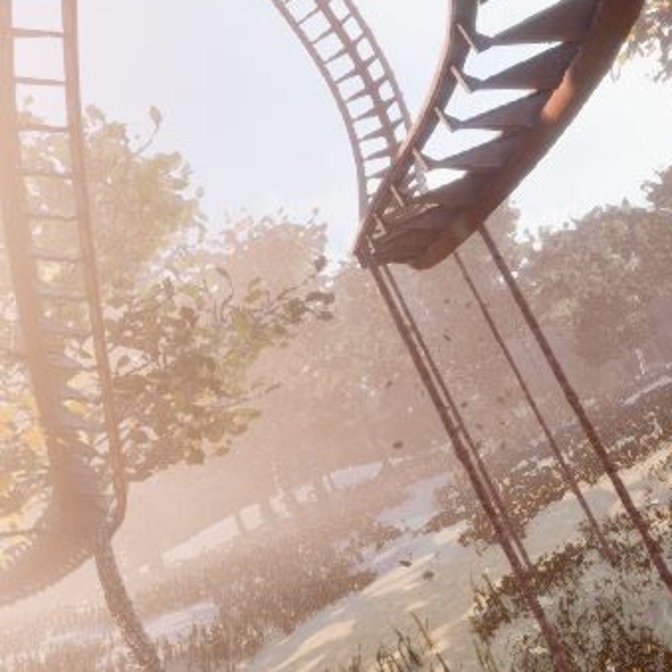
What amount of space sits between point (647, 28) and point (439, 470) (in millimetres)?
49041

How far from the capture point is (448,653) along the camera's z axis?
17383mm

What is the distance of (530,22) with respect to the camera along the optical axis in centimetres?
541

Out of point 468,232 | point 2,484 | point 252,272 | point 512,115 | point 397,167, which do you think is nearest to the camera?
point 512,115

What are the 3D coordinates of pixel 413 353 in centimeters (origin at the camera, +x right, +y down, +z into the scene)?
(137, 24, 1078)

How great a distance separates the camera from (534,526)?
25.8 m

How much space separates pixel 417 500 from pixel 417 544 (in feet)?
76.9

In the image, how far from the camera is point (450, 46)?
595cm

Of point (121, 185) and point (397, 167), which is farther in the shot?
point (121, 185)

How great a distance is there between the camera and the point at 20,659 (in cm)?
3806

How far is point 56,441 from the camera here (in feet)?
55.2

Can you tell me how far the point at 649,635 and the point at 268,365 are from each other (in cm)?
5125

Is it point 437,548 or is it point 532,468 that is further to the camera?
point 532,468

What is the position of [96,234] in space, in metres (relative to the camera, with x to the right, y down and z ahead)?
(-6.51, -2.94, 18.35)

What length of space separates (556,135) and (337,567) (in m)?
34.0

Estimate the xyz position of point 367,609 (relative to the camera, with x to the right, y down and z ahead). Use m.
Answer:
(1.48, 10.54, 26.41)

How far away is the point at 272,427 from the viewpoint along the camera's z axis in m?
61.4

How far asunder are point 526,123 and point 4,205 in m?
11.0

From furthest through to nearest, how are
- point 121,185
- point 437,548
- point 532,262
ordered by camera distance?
point 532,262, point 437,548, point 121,185

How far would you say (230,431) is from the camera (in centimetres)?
2537

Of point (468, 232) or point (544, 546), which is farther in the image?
point (544, 546)

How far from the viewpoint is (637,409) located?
3974cm

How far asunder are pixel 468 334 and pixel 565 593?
55.5 meters
